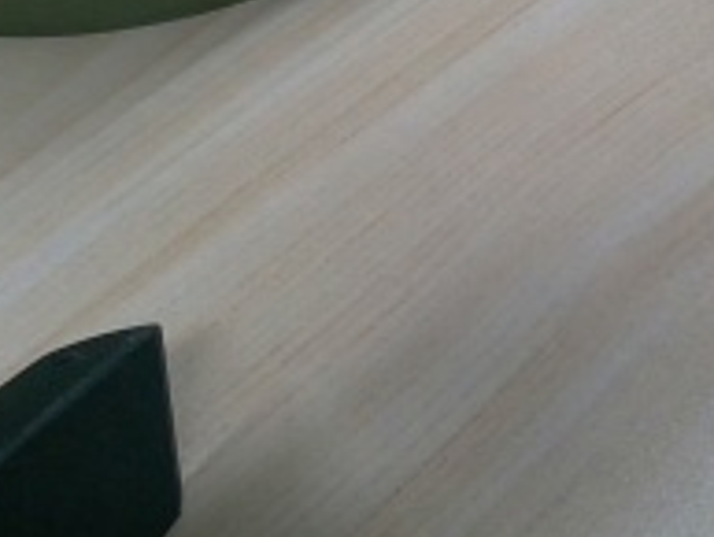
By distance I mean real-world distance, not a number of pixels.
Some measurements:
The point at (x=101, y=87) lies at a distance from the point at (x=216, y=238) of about 1.4 in.
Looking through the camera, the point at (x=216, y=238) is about 4.8 in away.
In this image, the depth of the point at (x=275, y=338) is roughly 4.4 in.
